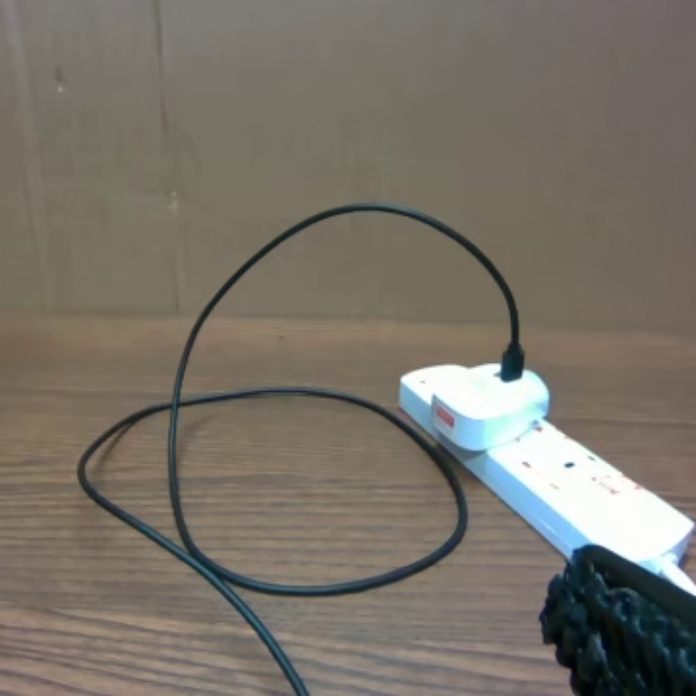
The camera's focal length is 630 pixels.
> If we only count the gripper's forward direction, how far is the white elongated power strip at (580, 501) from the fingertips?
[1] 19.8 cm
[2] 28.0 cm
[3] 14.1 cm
1
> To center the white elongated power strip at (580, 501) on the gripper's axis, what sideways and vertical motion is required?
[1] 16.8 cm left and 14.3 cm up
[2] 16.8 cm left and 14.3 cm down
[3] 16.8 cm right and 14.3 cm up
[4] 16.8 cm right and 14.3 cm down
4
